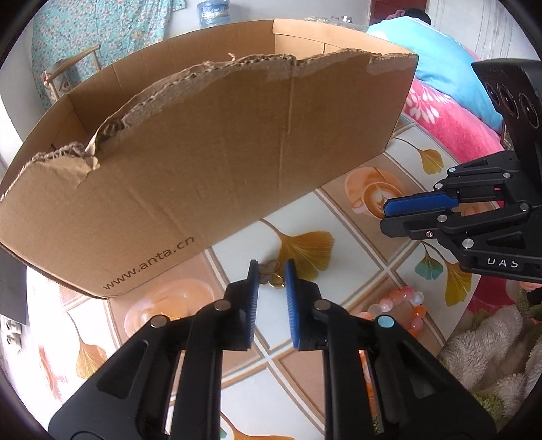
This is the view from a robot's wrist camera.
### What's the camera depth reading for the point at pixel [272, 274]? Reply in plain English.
The distance between the lens and the point at pixel [272, 274] is 129 millimetres.

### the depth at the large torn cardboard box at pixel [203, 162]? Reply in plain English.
The camera sees the large torn cardboard box at pixel [203, 162] at a depth of 83 millimetres.

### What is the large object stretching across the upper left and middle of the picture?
It is an open cardboard box.

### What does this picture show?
A black gripper reaches toward a small shiny object on a patterned table, with an open cardboard box behind it and another black mechanical gripper or arm at the right.

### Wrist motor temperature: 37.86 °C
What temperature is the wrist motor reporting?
37.86 °C

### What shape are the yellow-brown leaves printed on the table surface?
They are fan-shaped.

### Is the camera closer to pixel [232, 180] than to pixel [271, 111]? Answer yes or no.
No.

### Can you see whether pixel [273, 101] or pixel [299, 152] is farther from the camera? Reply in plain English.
Comparing pixel [273, 101] with pixel [299, 152], the object at greater depth is pixel [299, 152].

